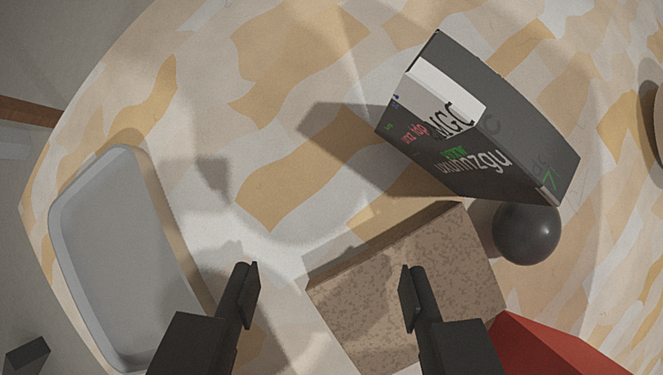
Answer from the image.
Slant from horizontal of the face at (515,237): 52°
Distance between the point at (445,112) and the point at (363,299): 9.7 cm
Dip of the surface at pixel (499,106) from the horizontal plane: 0°
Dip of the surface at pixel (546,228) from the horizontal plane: 9°
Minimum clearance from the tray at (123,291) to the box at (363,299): 6.0 cm
